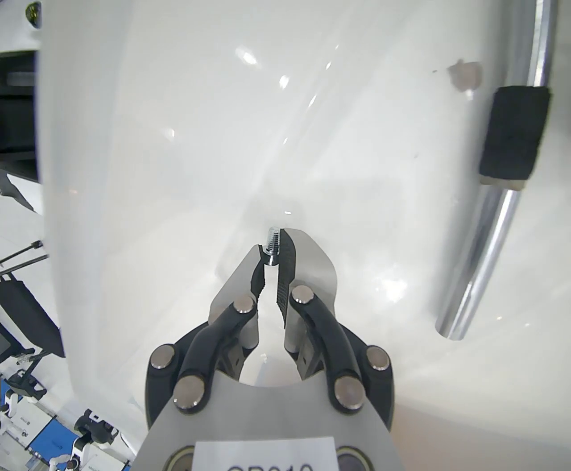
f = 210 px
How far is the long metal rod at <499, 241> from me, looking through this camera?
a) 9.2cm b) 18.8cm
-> a)
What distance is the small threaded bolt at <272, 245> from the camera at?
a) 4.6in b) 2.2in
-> a)
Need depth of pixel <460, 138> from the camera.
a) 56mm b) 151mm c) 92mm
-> c)
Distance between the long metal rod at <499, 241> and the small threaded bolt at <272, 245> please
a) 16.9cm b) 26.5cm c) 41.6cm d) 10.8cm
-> d)
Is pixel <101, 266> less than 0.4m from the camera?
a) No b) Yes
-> b)
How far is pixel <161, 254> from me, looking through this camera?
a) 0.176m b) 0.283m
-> a)
